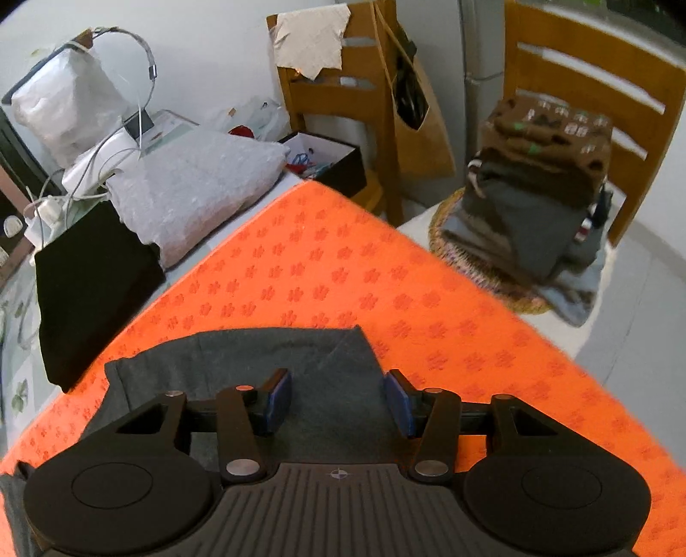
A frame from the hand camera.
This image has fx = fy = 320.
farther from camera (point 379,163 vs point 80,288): point 379,163
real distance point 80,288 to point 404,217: 83.0cm
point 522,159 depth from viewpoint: 36.5cm
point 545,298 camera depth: 50.3cm
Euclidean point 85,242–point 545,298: 71.8cm
